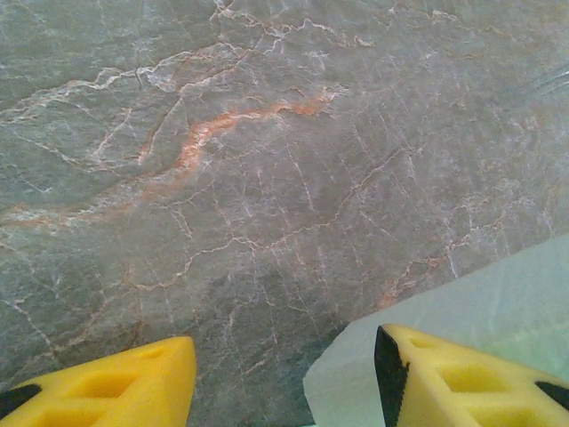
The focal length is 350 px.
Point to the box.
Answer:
(462,311)

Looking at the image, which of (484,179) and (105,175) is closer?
(105,175)

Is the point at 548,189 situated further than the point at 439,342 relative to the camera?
Yes

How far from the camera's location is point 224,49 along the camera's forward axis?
14.4cm

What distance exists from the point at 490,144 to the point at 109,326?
10.60 inches

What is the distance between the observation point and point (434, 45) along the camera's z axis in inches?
9.34

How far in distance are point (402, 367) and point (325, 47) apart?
15.7cm

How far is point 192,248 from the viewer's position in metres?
0.122

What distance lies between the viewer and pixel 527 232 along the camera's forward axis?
0.263 m

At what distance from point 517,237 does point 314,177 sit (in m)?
0.188

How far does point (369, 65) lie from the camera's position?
194 millimetres

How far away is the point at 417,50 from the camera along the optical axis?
0.224m

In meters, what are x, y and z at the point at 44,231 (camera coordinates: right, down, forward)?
(-0.068, 0.005, 0.099)

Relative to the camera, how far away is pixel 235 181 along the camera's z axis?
0.444 ft

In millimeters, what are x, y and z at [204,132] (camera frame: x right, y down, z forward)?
(-28, -31, 132)

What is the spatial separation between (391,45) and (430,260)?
0.129 m

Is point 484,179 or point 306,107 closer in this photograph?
point 306,107

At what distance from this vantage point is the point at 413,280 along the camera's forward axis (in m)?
0.182
